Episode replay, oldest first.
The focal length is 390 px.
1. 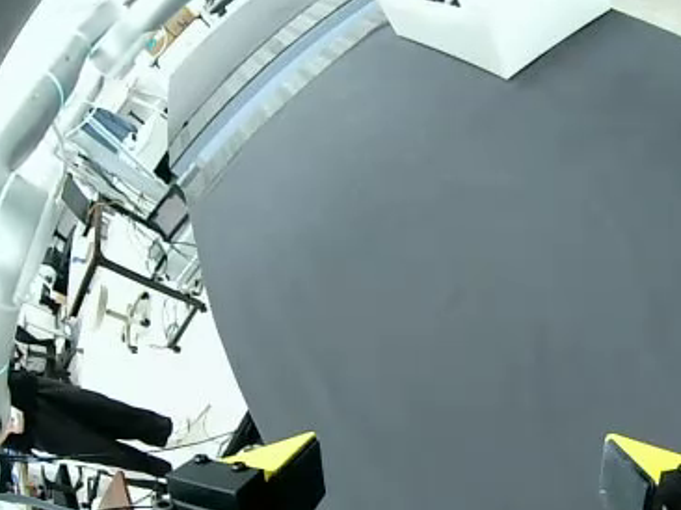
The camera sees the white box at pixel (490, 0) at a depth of 19 in.
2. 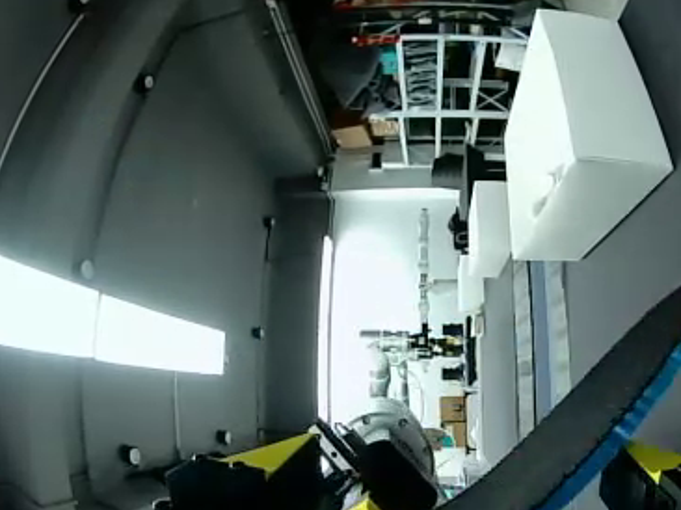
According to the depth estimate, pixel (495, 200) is 57 in from the camera.
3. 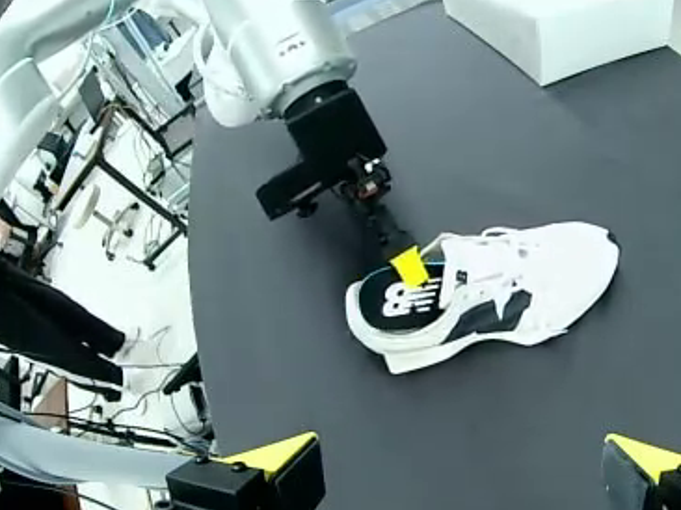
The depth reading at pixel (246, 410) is 20 in.
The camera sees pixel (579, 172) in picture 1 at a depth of 17 in.
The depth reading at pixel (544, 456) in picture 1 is 13 in.
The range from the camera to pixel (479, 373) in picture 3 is 15 in.
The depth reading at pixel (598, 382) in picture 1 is 13 in.
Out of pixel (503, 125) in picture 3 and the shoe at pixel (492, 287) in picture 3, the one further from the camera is pixel (503, 125) in picture 3.
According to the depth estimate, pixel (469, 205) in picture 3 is 19 in from the camera.
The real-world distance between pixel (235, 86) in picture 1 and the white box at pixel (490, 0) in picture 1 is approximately 40 in.
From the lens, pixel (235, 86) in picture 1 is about 50 in away.
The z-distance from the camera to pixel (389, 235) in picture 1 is 22 in.
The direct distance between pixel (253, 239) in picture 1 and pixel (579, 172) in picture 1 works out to 23 in.
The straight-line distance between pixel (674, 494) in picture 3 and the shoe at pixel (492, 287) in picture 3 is 12 in.
